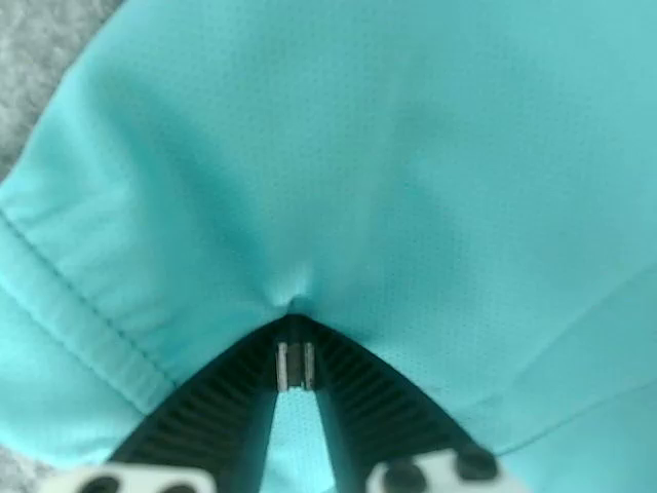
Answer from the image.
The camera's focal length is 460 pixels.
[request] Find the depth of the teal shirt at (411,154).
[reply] 11.7 cm
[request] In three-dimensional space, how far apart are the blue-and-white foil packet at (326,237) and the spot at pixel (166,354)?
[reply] Not in the image
